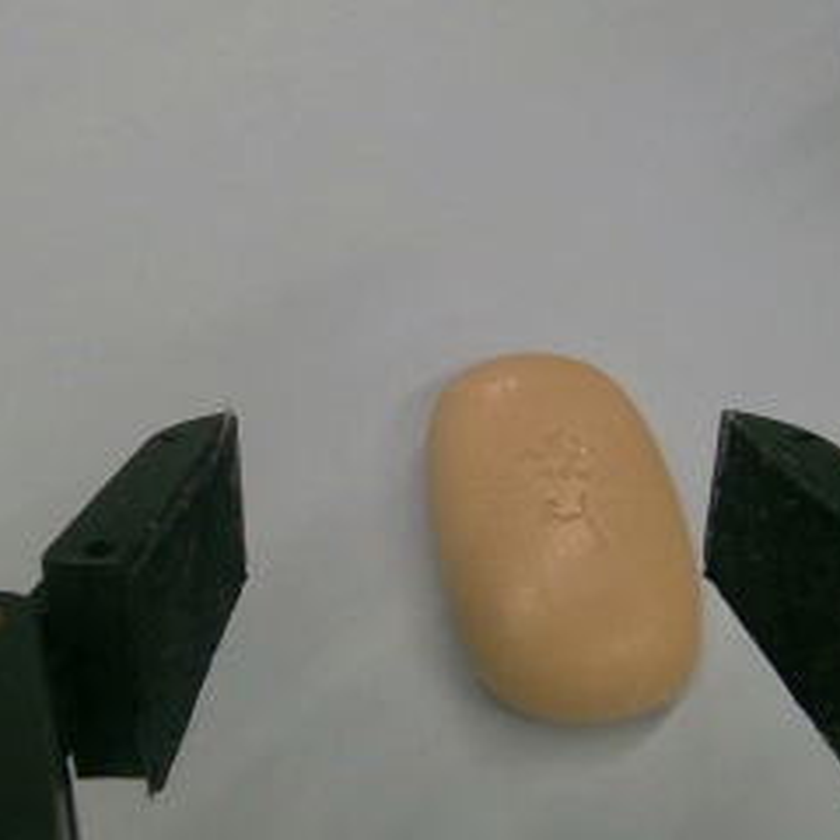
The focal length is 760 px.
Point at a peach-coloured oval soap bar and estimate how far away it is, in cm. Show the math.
Position in the image: (561, 530)
Opposite edges: (516, 357), (606, 717)
Span in pixels = √((606 - 516)² + (717 - 357)²) = 371 px
Real span ≈ 8.7 cm
Distance from the camera = focal length × real span / span in pixels = 760 × 8.7 / 371 = 17.8 cm
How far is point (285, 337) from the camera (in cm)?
22.3
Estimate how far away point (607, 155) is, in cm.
27.5
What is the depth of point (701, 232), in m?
0.254
